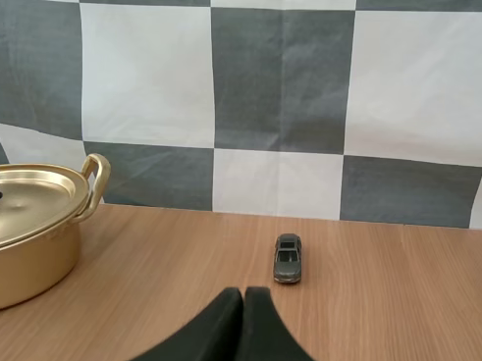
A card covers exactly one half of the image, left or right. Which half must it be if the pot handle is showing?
right
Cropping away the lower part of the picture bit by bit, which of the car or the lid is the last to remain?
the lid
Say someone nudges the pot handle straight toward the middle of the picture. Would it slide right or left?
right
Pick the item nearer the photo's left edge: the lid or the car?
the lid
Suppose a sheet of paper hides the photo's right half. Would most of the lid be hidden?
no
